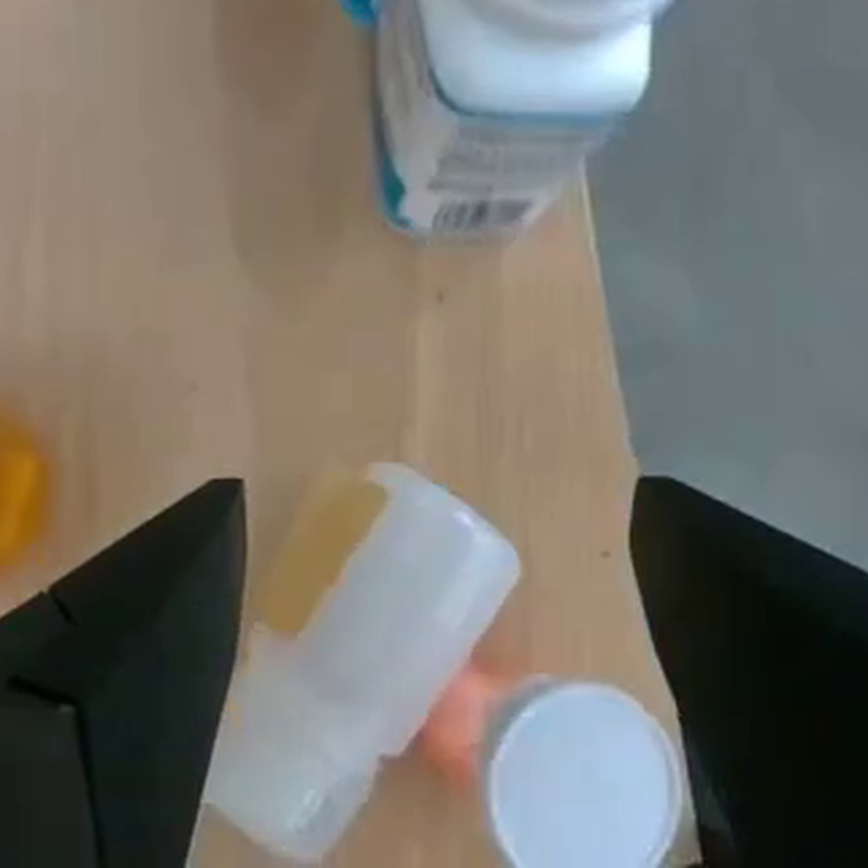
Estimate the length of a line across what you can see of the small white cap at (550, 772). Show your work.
Physical size: about 2.8 cm
Edges: (479, 772), (682, 772)
Apparent size = 682 - 479 = 203 px
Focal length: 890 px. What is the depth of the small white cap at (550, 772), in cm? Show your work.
Distance = focal length * physical size / apparent size = 890 * 2.8 / 203 = 12.3 cm
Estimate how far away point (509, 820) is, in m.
0.11
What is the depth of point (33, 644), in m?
0.07
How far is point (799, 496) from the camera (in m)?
1.20
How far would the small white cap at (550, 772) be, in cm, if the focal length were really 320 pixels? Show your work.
Distance = focal length * physical size / apparent size = 320 * 2.8 / 203 = 4.4 cm
